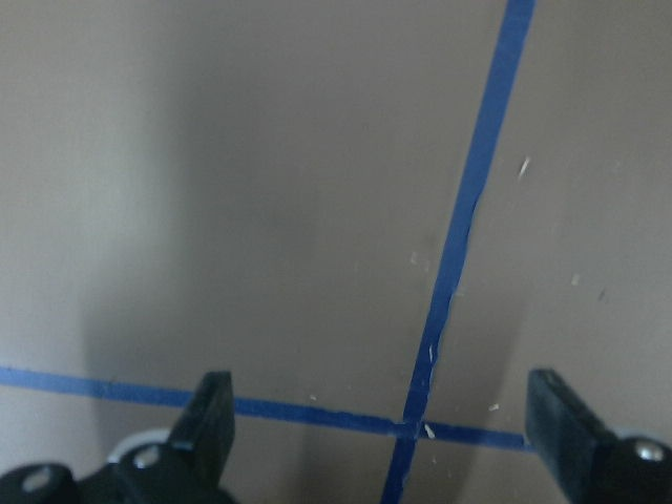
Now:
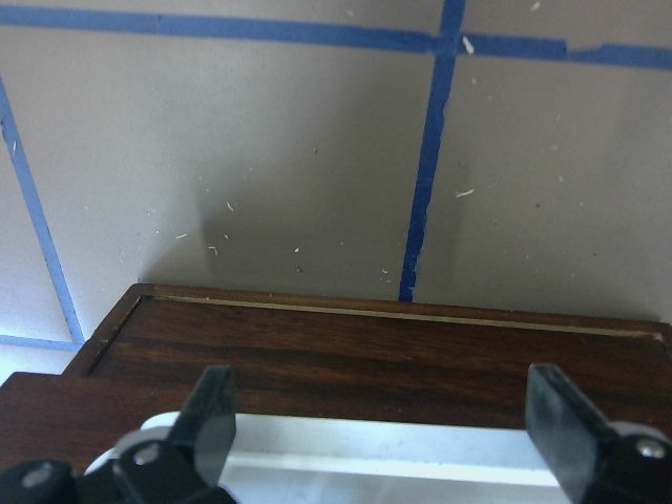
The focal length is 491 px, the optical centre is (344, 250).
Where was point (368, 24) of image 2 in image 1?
[329, 407]
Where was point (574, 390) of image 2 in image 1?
on the gripper
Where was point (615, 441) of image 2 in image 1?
on the gripper
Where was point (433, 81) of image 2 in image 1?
[393, 457]
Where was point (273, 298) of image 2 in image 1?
out of view
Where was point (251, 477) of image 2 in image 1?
out of view
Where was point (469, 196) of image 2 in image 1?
out of view
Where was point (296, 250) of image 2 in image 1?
out of view
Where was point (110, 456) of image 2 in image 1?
on the gripper
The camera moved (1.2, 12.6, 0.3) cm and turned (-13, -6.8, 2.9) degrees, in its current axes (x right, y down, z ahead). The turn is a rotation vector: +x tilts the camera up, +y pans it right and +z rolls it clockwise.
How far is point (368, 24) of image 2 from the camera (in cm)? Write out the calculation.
Match in image 1: (329, 407)
Lens distortion: small
With the camera's turn undone = (329, 407) rotated by (13, 6.8, -2.9) degrees = (392, 290)
Parallax in y = 290 - 24 = 266 px
Pixels from centre = 290 - 250 = 40 px
Depth = (focal length * move down - pixels from centre * move ahead) / parallax = (491 * 12.6 - 40 * 0.3) / 266 = (6186.6 - 12) / 266 = 6174.6 / 266 = 23.2 cm
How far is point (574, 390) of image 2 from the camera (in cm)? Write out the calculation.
Match in image 1: it moves with the camera, so can't triangulate
Depth by eye: about 12.2 cm
